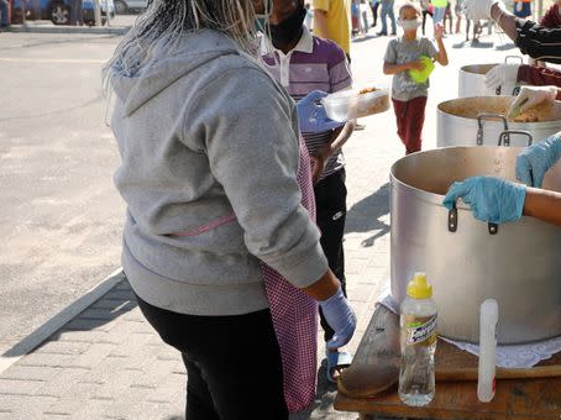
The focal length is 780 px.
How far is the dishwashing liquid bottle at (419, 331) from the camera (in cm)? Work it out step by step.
Edge pixels: (419, 272), (416, 407)
Physical span ~ 31.4 cm
Span in pixels = sqrt((419 - 416)**2 + (407 - 272)**2) = 135 px
Depth = focal length * physical span / span in pixels = 780 * 31.4 / 135 = 181.4 cm
